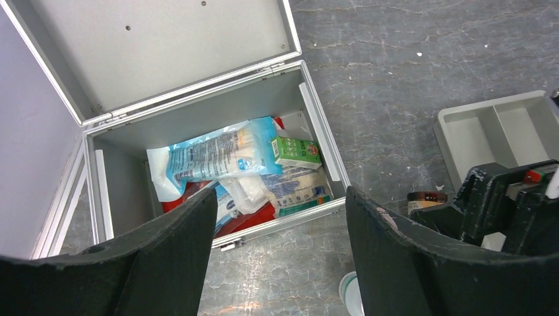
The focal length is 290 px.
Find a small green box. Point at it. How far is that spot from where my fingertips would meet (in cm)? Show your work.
Where the fingertips would meet: at (280, 194), depth ≈ 14.9 cm
Small green box: at (296, 151), depth ≈ 35.0 cm
Forward = object depth − fingertip depth = 35.0 − 14.9 = 20.1 cm
Right of the fingertips ≈ 1.7 cm
Down from the fingertips ≈ -2.7 cm
Distance = √(forward² + right² + down²) = √(20.1² + 1.7² + (-2.7)²) = 20.4 cm
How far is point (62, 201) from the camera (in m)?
0.423
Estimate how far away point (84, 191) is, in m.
0.413
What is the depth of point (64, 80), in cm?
29.4
